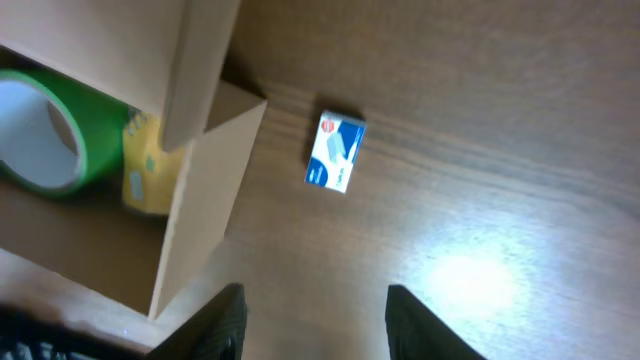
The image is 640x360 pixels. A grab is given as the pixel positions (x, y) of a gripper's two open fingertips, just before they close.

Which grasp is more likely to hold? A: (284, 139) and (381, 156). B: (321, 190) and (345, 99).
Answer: B

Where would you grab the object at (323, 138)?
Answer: [[301, 138], [370, 160]]

